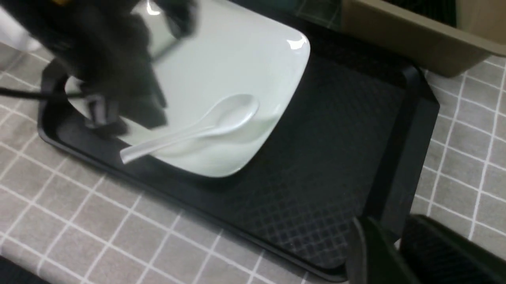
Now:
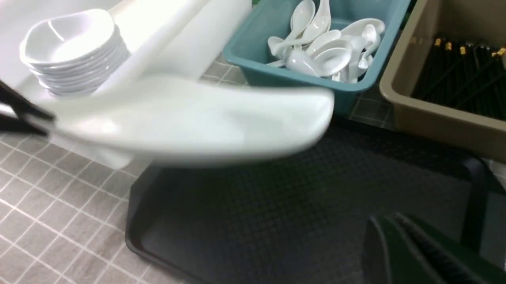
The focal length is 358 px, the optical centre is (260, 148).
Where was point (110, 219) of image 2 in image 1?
[19, 107]
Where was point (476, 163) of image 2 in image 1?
[413, 71]
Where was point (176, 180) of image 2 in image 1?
hidden
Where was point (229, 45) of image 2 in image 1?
out of view
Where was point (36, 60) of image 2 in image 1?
out of view
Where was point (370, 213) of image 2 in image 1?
[305, 114]
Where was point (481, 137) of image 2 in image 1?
[422, 43]
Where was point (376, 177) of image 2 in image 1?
[316, 79]
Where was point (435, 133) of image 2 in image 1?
[379, 36]
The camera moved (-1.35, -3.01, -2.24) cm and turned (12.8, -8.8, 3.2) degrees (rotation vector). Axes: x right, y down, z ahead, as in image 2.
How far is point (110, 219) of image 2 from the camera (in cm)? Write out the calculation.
Same point in image 1: (19, 107)
Lens distortion: small
Corrected for the turn = (19, 107) rotated by (-12.8, 8.8, -3.2) degrees = (92, 199)
Shift in y = 199 - 219 = -20 px
Pixels from centre = 199 - 148 = 51 px
Depth = (focal length * move down - pixels from centre * move ahead) / shift = (358 * (-3.01) - 51 * (-2.24)) / (-20) = (-1077.58 - (-114.24)) / (-20) = -963.34 / (-20) = 48.2 cm
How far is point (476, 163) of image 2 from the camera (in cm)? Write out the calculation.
Same point in image 1: (413, 71)
Lens distortion: small
Corrected for the turn = (413, 71) rotated by (-12.8, 8.8, -3.2) degrees = (475, 139)
Shift in y = 139 - 163 = -24 px
Pixels from centre = 139 - 148 = -9 px
Depth = (focal length * move down - pixels from centre * move ahead) / shift = (358 * (-3.01) - (-9) * (-2.24)) / (-24) = (-1077.58 - 20.16) / (-24) = -1097.74 / (-24) = 45.7 cm
